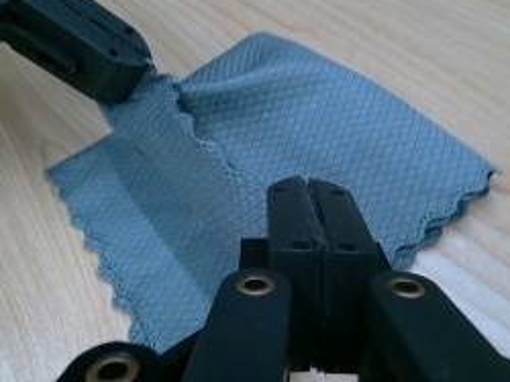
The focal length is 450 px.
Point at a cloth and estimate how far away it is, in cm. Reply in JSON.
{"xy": [274, 115], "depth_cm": 16.8}
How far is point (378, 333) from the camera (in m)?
0.07
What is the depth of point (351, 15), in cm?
22.6
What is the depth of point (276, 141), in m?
0.16
